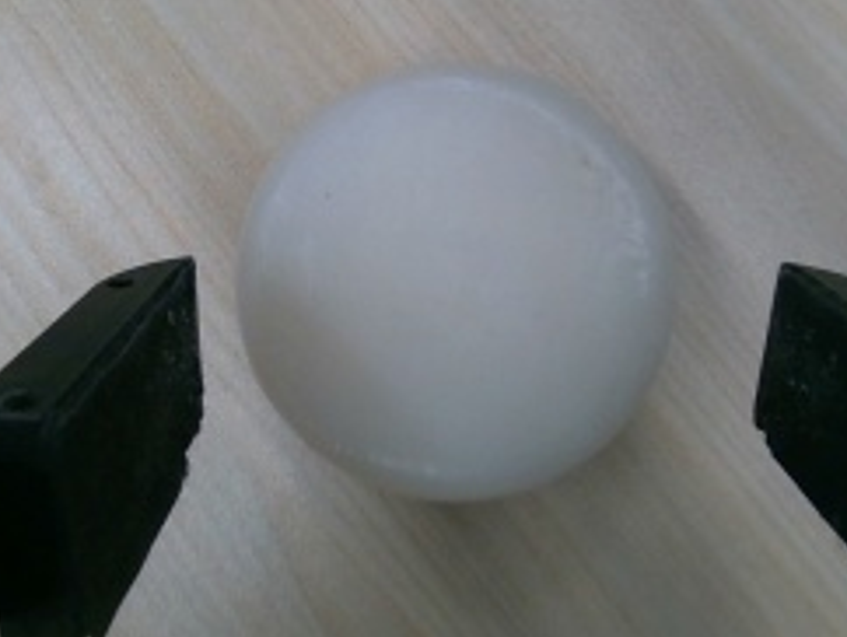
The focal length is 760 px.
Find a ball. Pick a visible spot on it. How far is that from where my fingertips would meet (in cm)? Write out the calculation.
Where the fingertips would meet: pixel (464, 288), depth ≈ 11.2 cm
Ball: pixel (453, 285), depth ≈ 10.8 cm
Ahead = object depth − fingertip depth = 10.8 − 11.2 = -0.4 cm
Right of the fingertips ≈ -0.2 cm
Down from the fingertips ≈ -0.1 cm
Distance = √(ahead² + right² + down²) = √((-0.4)² + (-0.2)² + (-0.1)²) = 0.5 cm
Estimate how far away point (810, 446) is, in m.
0.086
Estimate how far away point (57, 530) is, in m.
0.064
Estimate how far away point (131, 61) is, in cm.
14.7
